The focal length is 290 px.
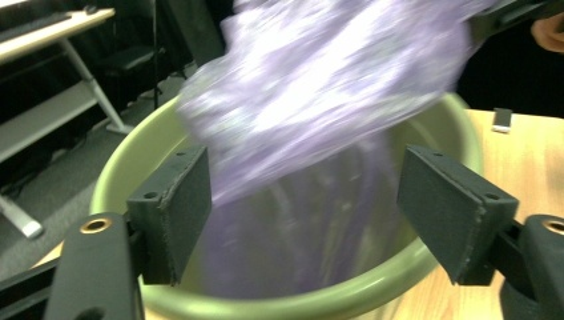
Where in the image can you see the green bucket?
(427, 258)

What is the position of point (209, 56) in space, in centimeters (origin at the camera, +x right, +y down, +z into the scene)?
(-36.4, -51.9, 144.7)

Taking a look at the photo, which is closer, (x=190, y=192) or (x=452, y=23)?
(x=190, y=192)

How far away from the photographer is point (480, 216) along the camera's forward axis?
0.067m

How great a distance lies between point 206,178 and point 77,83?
2.179 m

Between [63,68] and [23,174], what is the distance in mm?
672

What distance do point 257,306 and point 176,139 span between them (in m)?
0.168

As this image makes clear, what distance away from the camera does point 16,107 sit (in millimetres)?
1597

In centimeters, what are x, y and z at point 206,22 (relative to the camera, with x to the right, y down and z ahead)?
(-35.3, -64.8, 135.1)

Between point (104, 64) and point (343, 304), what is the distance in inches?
82.82

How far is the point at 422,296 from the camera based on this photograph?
27.4cm

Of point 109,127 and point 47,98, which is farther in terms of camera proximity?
point 109,127

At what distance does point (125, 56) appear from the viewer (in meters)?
1.797

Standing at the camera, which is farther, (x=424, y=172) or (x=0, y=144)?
(x=0, y=144)

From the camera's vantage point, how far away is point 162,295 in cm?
11.2

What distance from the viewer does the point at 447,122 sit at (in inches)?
6.48

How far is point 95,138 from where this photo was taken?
1962mm

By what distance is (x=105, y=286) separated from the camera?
1.95 inches
